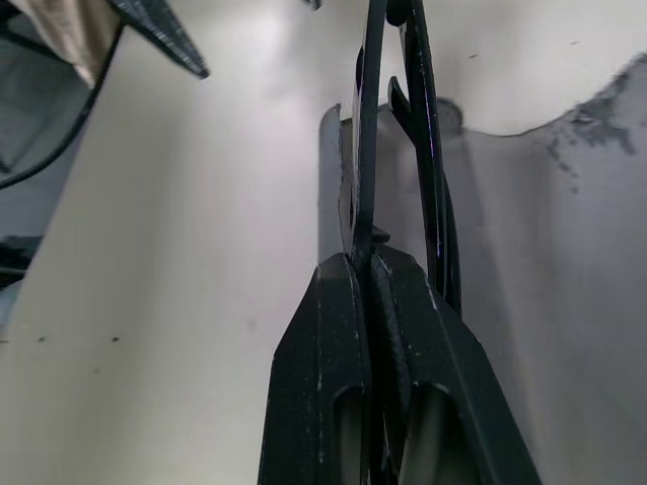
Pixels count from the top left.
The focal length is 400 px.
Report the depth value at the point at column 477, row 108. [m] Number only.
0.177
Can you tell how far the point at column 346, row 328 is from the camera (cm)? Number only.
6.5
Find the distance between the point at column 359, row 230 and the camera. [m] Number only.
0.095
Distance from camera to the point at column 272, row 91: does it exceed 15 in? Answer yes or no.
No
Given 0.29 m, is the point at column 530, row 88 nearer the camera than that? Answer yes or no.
Yes
